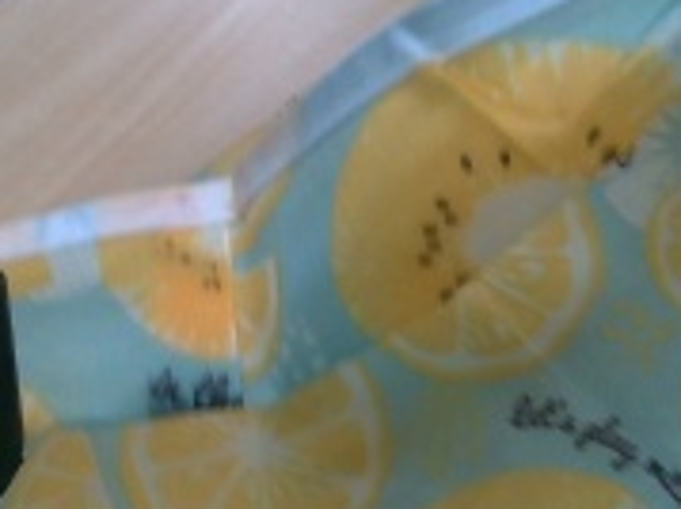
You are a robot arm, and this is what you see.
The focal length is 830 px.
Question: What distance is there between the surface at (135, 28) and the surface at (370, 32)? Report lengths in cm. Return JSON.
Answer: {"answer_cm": 10.8}

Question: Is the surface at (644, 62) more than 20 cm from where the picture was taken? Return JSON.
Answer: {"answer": false}

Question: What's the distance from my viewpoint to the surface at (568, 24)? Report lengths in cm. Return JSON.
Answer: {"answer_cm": 10.3}

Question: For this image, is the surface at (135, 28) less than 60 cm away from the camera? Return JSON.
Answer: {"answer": true}

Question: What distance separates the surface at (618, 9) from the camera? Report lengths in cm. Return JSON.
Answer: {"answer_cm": 10.1}

